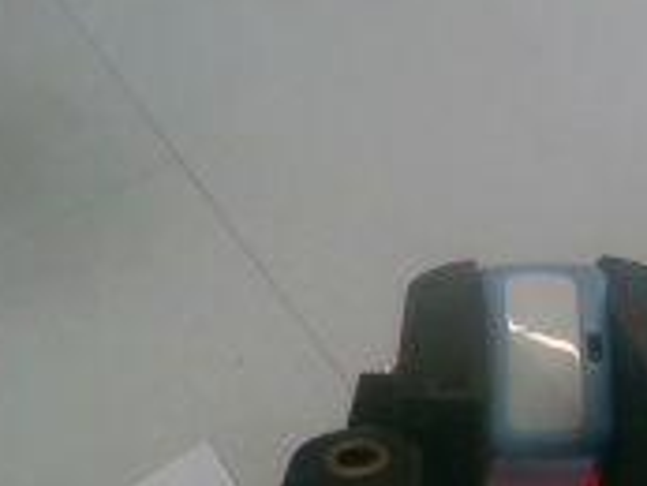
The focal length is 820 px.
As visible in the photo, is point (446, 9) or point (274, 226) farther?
point (446, 9)

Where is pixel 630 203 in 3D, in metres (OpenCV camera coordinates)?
(0.087, -0.011, 0.220)

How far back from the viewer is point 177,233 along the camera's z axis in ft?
0.82

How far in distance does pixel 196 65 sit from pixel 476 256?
136 millimetres

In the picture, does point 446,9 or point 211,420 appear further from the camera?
point 446,9

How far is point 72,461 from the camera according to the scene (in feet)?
0.68

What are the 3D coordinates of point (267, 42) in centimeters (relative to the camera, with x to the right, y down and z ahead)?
(-1.9, -7.2, 30.4)

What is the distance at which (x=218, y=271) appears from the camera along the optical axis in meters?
0.24

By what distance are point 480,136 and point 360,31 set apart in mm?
72

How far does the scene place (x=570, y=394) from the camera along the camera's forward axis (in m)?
0.09

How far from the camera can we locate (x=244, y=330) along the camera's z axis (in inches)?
8.73

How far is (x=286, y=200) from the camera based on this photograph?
25.0cm

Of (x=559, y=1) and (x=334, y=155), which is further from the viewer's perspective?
(x=559, y=1)

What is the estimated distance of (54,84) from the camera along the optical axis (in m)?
0.31

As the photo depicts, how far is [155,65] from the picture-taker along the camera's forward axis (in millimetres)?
308

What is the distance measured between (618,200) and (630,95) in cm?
4.5

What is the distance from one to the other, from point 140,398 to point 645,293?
15.5cm

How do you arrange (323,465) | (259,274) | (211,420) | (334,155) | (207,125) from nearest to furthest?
(323,465) < (211,420) < (259,274) < (334,155) < (207,125)

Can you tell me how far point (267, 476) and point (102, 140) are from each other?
0.464 feet

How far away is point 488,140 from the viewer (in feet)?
0.82

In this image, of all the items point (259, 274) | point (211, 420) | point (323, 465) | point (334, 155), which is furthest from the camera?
point (334, 155)

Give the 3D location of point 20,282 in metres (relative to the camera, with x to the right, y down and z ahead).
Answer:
(-0.085, 0.012, 0.251)

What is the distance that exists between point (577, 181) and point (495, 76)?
0.06m
